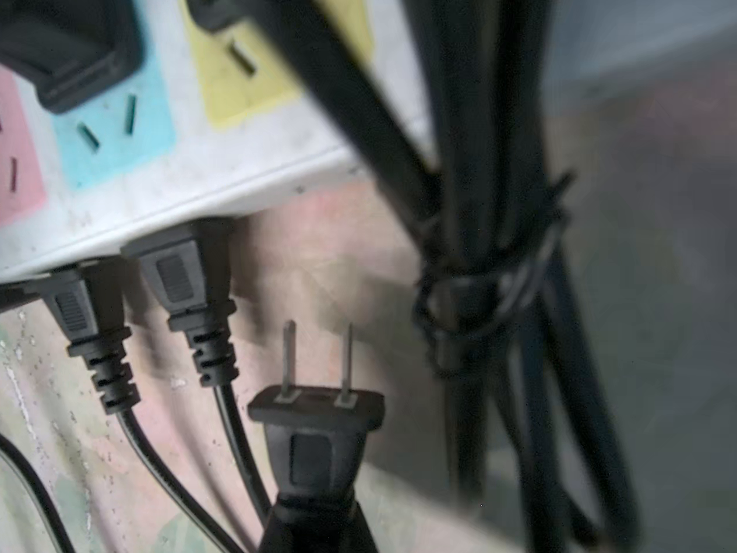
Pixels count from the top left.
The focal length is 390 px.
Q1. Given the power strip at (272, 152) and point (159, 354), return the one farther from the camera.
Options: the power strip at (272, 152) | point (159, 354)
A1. point (159, 354)

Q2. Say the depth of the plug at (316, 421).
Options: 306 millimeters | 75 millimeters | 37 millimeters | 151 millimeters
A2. 75 millimeters

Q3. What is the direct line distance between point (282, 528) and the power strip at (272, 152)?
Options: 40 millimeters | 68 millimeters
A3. 68 millimeters

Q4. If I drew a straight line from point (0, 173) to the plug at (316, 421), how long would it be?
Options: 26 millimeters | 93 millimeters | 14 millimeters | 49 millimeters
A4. 93 millimeters

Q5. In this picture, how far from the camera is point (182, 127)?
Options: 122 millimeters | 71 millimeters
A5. 71 millimeters

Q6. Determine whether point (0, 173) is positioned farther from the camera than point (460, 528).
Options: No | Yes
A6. No

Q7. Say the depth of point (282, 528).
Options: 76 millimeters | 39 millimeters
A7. 76 millimeters

